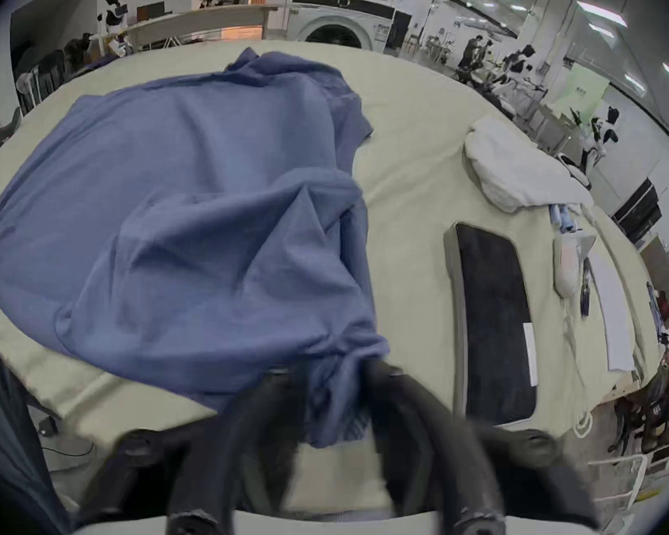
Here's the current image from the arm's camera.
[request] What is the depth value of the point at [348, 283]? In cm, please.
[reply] 11.6 centimetres
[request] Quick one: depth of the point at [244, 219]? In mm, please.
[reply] 120 millimetres
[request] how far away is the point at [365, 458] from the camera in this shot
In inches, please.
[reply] 4.2 inches
